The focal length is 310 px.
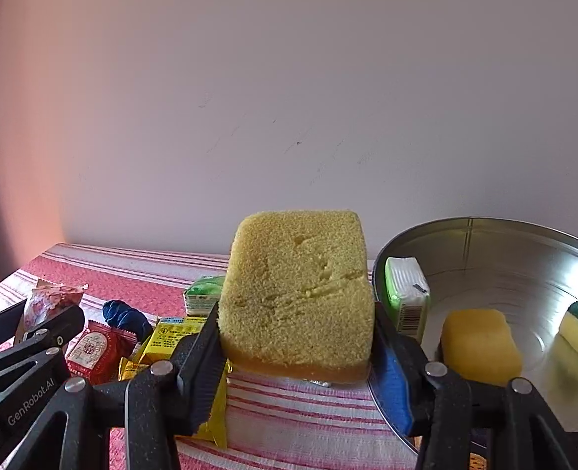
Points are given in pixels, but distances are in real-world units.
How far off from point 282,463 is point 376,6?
392mm

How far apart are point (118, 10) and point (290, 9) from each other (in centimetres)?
25.1

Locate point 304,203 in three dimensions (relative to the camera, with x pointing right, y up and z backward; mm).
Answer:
(17, 36, -348)

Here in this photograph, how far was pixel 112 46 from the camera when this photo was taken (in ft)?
1.030

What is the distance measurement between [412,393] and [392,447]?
0.116 metres

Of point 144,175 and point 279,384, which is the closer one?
point 279,384

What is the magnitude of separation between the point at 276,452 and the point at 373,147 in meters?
0.289

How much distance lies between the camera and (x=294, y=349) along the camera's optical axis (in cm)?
9.0

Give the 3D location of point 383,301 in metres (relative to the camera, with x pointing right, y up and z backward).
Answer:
(0.057, -0.040, -0.176)

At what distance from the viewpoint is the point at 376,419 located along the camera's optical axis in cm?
16.1

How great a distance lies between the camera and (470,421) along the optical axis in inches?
1.98

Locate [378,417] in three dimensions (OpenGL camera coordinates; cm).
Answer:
(5.6, -11.5, -16.2)

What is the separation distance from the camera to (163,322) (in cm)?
23.3

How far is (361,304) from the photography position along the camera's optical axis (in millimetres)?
96

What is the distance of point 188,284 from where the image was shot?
325mm

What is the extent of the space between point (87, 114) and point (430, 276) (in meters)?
0.508

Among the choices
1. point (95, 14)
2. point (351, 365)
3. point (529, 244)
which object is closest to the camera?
point (351, 365)

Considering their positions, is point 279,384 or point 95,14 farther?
point 95,14

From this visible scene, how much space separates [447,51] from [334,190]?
20.4cm

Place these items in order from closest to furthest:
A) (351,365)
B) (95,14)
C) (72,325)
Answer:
(351,365) < (72,325) < (95,14)

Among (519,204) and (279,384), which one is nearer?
(279,384)

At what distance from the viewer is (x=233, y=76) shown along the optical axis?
12.05 inches

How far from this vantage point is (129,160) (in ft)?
1.236
